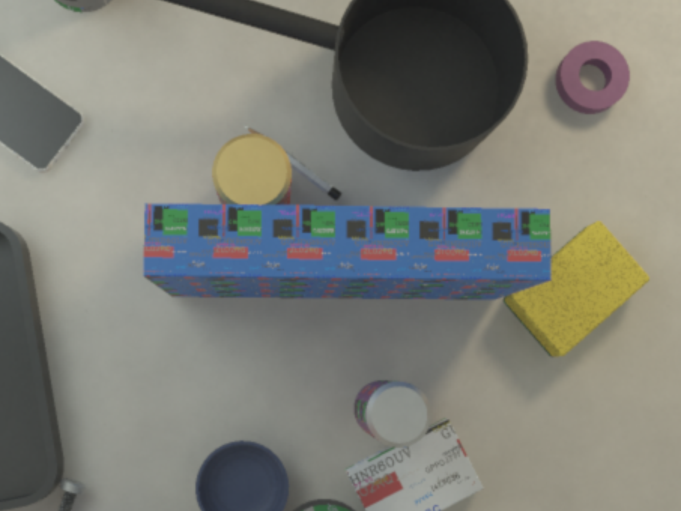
Where along the depth axis is point (x=393, y=501), counting from the camera? (Unit: mm) 856 mm
Where along the depth axis is the can at (x=393, y=412), counting from the camera? (Unit: mm) 753 mm
Where along the depth axis is the bolt at (x=66, y=502), counting from the camera? (Unit: mm) 841 mm
